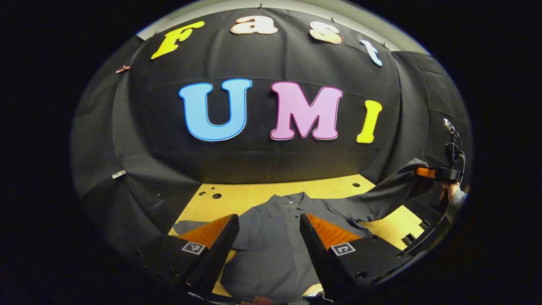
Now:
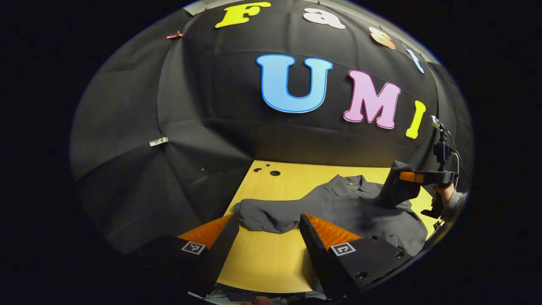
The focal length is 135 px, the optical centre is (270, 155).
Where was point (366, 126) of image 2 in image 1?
[300, 141]
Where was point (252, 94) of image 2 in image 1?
[181, 126]
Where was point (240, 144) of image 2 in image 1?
[184, 171]
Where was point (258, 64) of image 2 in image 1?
[180, 97]
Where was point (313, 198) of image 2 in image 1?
[245, 219]
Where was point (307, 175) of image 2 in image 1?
[246, 196]
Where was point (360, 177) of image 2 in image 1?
[302, 194]
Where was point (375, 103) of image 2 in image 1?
[308, 115]
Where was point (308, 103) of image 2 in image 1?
[230, 129]
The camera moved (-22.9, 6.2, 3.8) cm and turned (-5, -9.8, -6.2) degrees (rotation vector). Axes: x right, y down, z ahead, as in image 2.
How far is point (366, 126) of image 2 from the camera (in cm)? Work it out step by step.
Same point in image 1: (300, 141)
Lens distortion: too large to triangulate
Estimated depth ~ 56.0 cm
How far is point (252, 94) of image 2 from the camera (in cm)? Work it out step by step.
Same point in image 1: (181, 126)
Lens distortion: too large to triangulate
Estimated depth ~ 53.9 cm
